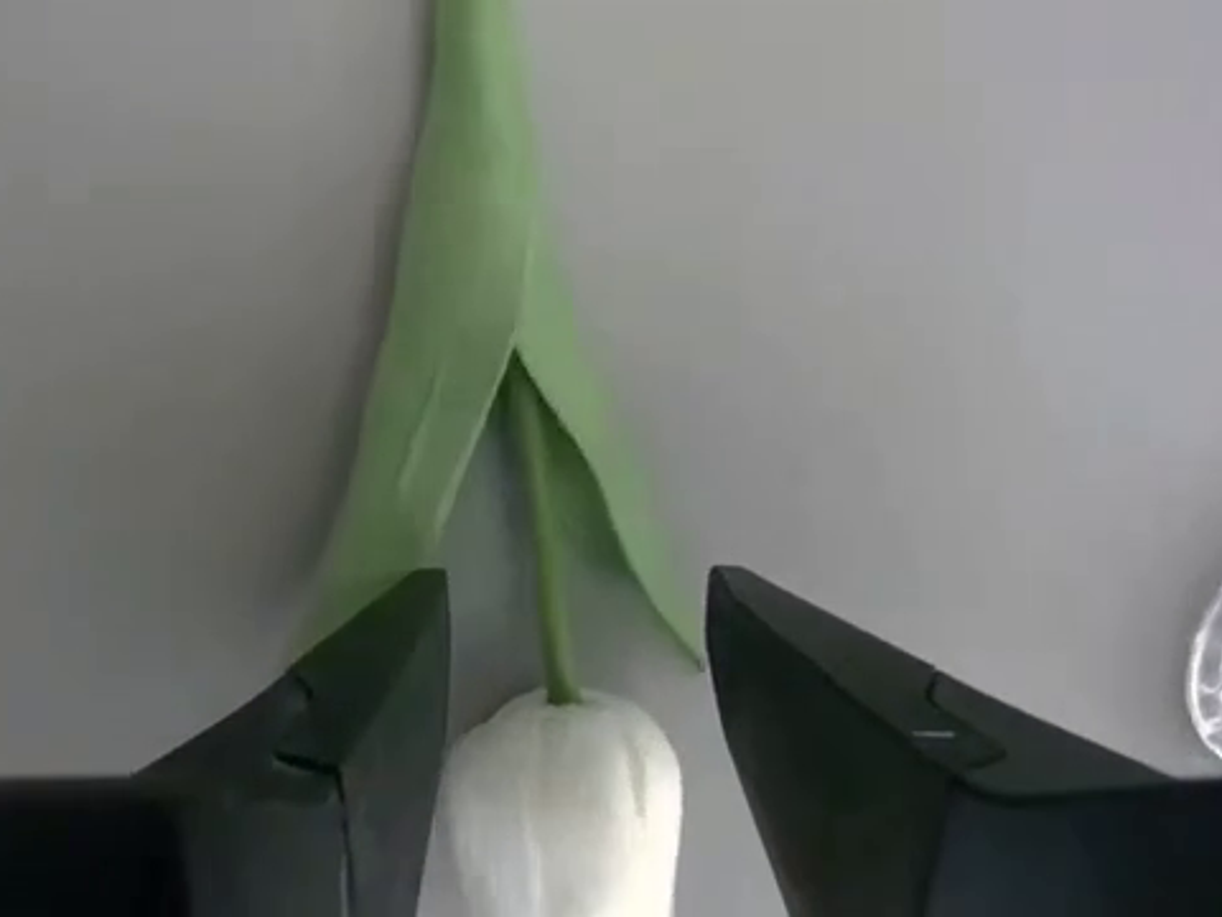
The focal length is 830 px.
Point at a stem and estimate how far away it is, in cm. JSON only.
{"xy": [528, 408], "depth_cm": 11.7}
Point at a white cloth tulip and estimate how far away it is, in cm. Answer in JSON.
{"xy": [561, 785], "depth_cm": 11.4}
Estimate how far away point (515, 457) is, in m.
0.12
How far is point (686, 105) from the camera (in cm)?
11.2
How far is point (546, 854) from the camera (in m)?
0.11
